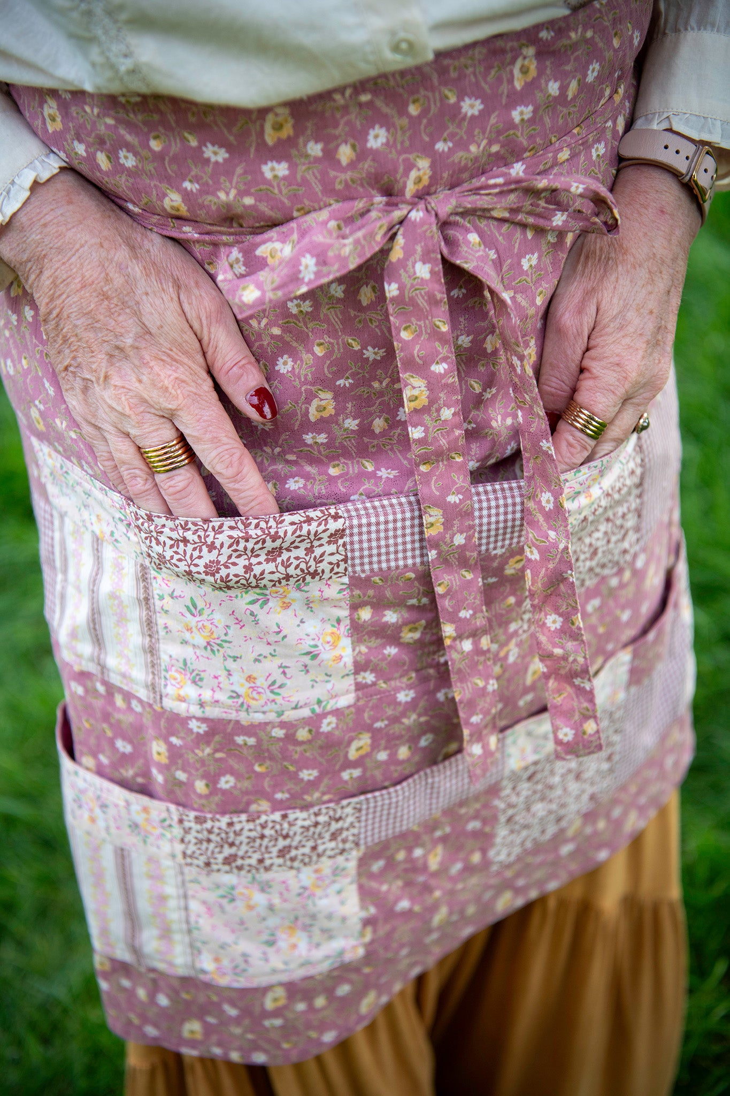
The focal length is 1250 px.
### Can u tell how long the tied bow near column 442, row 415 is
About 27.5 cm

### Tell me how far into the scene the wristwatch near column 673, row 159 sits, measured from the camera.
About 61.7 cm

